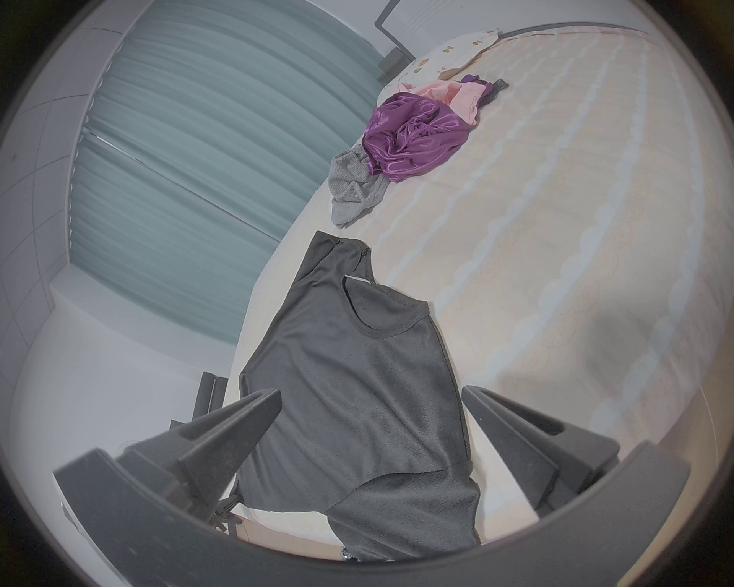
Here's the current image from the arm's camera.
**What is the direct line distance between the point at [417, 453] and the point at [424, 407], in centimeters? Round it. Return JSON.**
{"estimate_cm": 4}

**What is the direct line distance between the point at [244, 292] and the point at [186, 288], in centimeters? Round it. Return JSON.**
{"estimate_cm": 68}

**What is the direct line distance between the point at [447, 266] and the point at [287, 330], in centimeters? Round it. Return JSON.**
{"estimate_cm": 36}

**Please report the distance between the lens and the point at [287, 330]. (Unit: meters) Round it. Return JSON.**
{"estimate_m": 0.42}

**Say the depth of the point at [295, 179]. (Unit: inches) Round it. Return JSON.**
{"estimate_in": 54}

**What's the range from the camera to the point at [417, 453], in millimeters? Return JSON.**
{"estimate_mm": 122}

